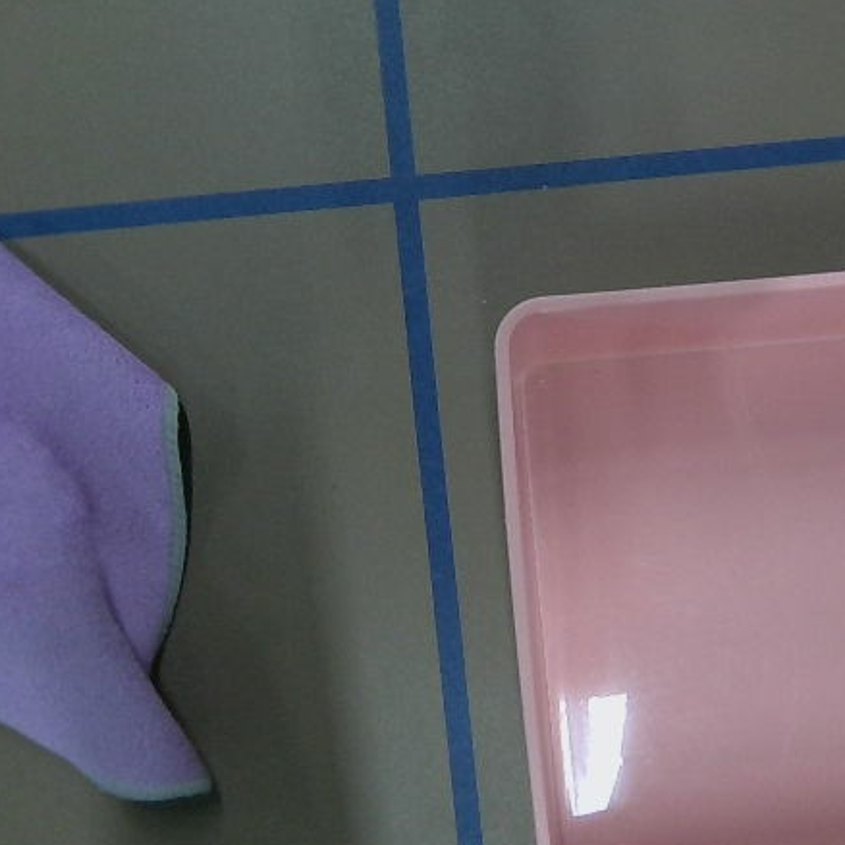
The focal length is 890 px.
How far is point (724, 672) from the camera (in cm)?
36.5
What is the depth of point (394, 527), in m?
0.364
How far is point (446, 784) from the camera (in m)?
0.363
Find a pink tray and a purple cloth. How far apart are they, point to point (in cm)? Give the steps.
Pink tray: at (822, 508), depth ≈ 36.7 cm
Purple cloth: at (43, 523), depth ≈ 33.8 cm
Gap across the image ≈ 30.5 cm
Depth gap = 36.7 - 33.8 = 2.9 cm
Total distance = sqrt(gap across the image^2 + depth gap^2) = sqrt(30.5^2 + 2.9^2) = 30.6 cm
